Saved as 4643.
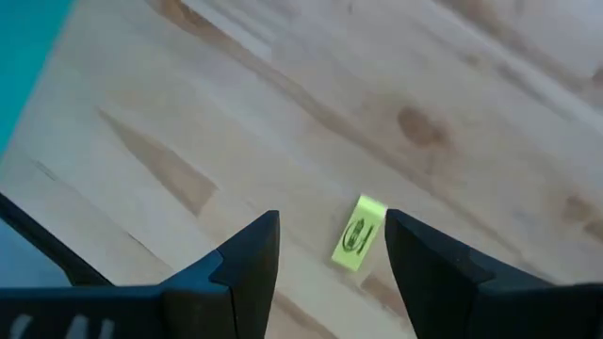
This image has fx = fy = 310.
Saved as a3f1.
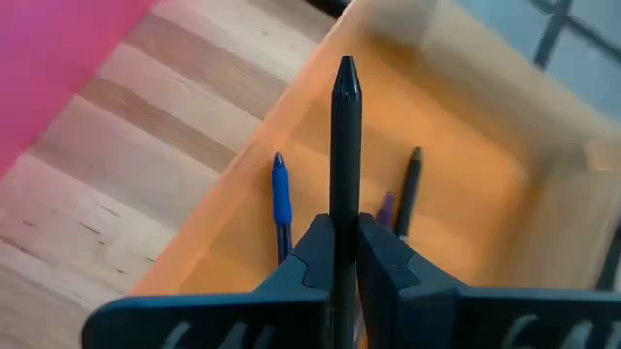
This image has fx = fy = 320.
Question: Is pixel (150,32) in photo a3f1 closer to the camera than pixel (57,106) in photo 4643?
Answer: Yep

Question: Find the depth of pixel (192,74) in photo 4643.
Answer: About 8.6 inches

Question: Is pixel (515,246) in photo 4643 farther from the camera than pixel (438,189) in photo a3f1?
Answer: Nope

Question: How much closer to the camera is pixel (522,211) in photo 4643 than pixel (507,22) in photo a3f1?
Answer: 3.3 inches

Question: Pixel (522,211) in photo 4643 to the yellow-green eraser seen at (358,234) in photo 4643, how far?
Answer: About 4.1 inches

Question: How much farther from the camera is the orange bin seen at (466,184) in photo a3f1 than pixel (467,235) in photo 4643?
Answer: 1.5 inches

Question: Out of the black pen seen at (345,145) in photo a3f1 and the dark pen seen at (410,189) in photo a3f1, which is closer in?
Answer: The black pen

